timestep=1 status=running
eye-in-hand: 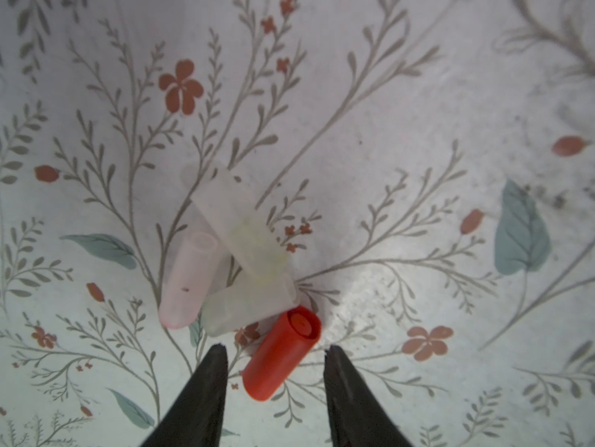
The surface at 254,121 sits 3 in from the camera.
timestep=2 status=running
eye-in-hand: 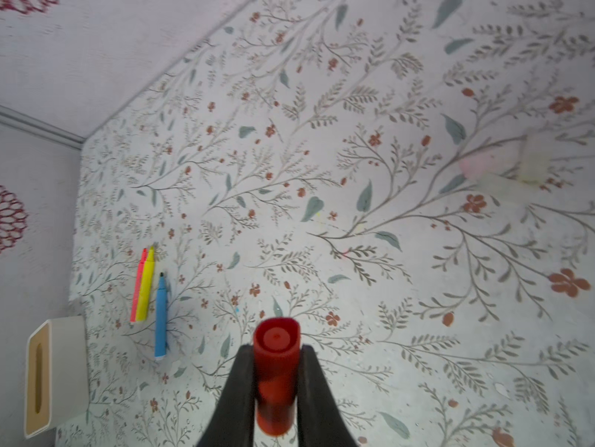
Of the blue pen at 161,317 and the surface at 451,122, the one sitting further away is the blue pen at 161,317.
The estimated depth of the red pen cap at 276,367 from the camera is 3 in.
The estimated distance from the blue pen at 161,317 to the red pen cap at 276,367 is 15 in.
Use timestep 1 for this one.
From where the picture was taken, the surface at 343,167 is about 3 in away.
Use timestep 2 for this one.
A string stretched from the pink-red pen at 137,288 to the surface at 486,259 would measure 19 in.
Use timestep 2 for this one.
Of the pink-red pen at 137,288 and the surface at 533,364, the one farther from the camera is the pink-red pen at 137,288.
